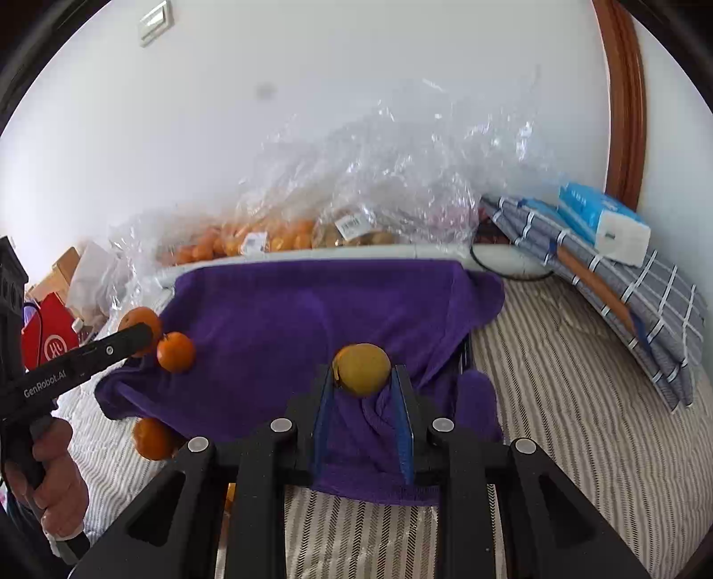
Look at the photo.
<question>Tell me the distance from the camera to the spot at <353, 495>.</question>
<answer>The camera sees the spot at <353, 495> at a depth of 12.8cm.</answer>
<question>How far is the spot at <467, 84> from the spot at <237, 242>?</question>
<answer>The straight-line distance between the spot at <467, 84> and the spot at <237, 242> is 43.7cm.</answer>
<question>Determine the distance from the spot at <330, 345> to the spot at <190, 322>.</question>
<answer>Going straight from the spot at <330, 345> to the spot at <190, 322> covers 19.4cm.</answer>
